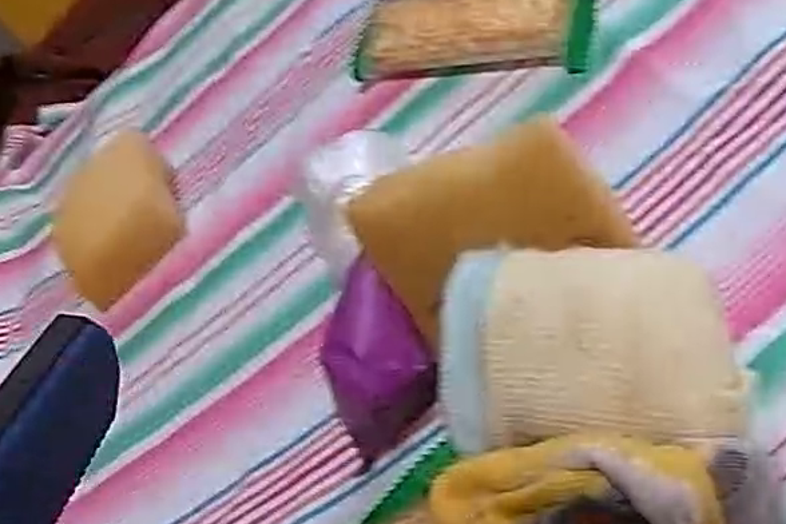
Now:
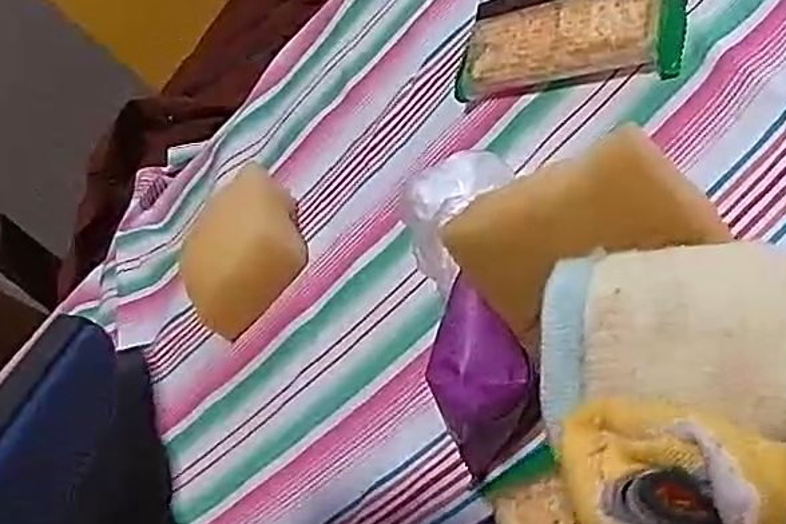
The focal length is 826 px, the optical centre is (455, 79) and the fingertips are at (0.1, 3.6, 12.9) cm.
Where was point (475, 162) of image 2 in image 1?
[370, 142]
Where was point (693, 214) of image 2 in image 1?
[602, 207]
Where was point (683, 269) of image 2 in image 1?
[585, 274]
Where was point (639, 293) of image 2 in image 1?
[540, 299]
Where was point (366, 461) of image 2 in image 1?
[249, 440]
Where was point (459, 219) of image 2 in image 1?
[361, 198]
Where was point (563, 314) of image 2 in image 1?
[464, 312]
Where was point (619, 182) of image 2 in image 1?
[530, 170]
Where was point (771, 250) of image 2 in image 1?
[674, 256]
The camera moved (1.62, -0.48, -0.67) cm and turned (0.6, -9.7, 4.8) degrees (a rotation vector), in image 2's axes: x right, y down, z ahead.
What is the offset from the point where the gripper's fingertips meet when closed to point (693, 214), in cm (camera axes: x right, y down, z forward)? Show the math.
Match in image 1: (602, 207)
Lens distortion: small
With the camera's turn undone = (602, 207) rotated by (-0.6, 9.7, -4.8) degrees = (764, 203)
Parallax in x = 764 - 693 = 71 px
Pixels from centre = 764 - 455 = 309 px
Depth = (focal length * move right - pixels from centre * move ahead) / parallax = (826 * 1.62 - 309 * (-0.67)) / 71 = (1338.12 - (-207.03)) / 71 = 1545.15 / 71 = 21.8 cm
Right of the camera ~ 6.5 cm
Down from the camera ~ 3.7 cm
From the fingertips = (right, down, depth) - fingertips = (6.5, 3.7, 21.8) - (0.1, 3.6, 12.9) = (6.4, 0.1, 8.9) cm
Would the fingertips close on that exact spot? no
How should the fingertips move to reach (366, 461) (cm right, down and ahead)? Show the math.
Match in image 1: (249, 440)
Lens distortion: too large to triangulate
Depth by eye ~ 29.4 cm
Right of the camera ~ -3.4 cm
Down from the camera ~ 14.8 cm
From the fingertips = (right, down, depth) - fingertips = (-3.4, 14.8, 29.4) - (0.1, 3.6, 12.9) = (-3.5, 11.2, 16.5) cm
Would the fingertips close on that exact spot? no
